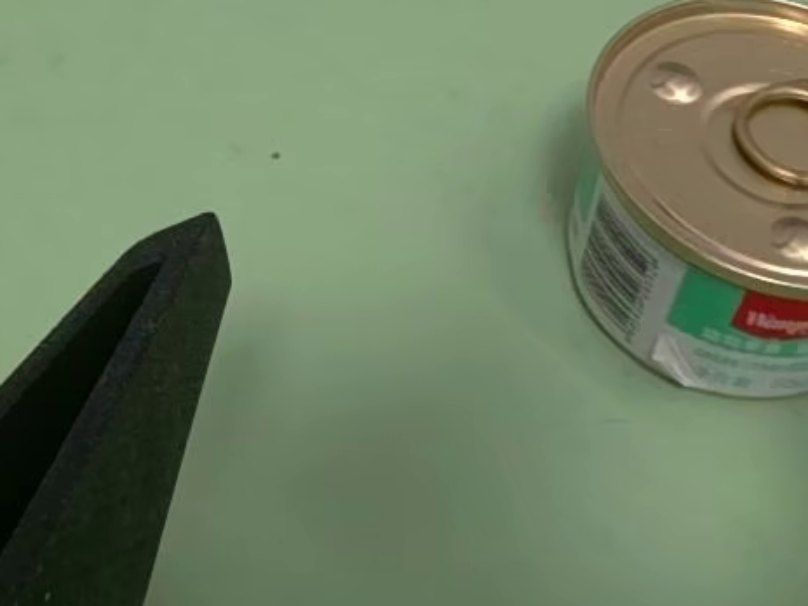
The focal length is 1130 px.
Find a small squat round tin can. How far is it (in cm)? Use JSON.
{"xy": [782, 180], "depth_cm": 18.0}
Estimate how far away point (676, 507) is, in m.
0.181
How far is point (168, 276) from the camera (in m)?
0.105
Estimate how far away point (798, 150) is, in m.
0.186
